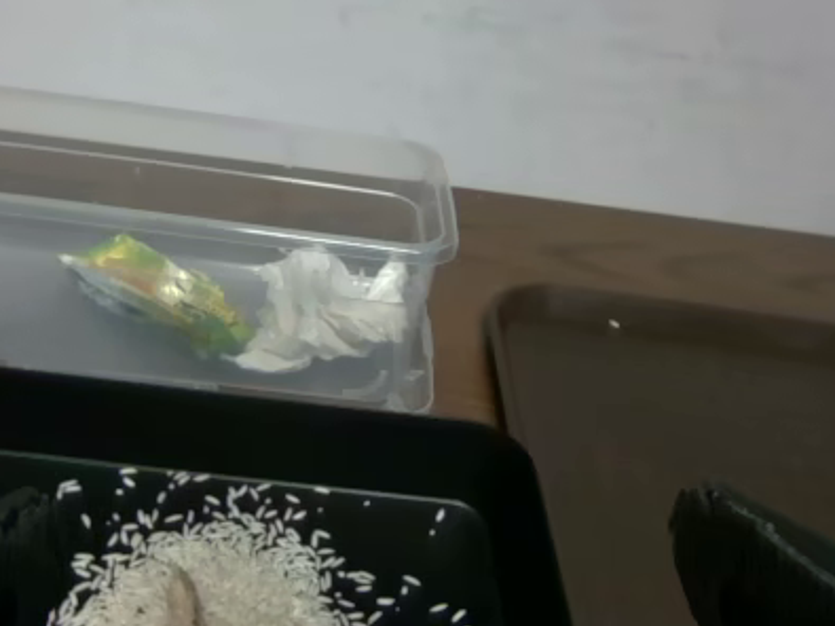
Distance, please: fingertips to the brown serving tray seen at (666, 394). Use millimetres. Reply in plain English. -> The brown serving tray seen at (666, 394) is 353 millimeters away.
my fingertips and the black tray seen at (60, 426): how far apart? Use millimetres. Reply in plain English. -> Around 246 millimeters to the black tray seen at (60, 426).
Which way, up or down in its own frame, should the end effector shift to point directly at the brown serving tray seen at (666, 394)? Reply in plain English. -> To aim directly at the brown serving tray seen at (666, 394), the end effector must shift, in its own frame, down.
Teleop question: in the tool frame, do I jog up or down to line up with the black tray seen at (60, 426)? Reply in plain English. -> To aim directly at the black tray seen at (60, 426), the end effector must shift, in its own frame, down.
